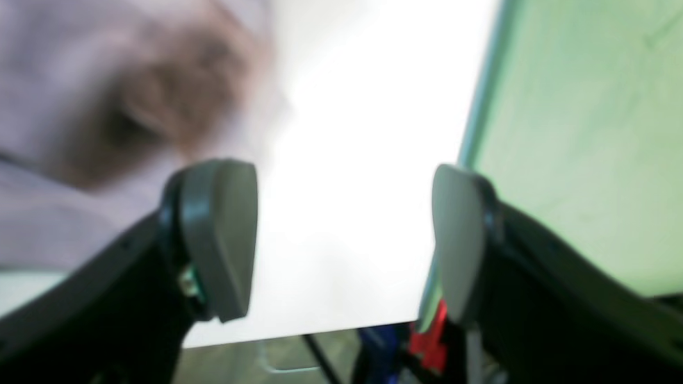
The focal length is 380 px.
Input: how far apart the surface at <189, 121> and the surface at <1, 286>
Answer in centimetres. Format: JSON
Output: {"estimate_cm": 9.9}
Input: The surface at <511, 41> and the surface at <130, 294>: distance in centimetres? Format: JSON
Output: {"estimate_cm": 22.5}
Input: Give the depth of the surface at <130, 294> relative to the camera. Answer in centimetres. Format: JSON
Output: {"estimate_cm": 6.9}
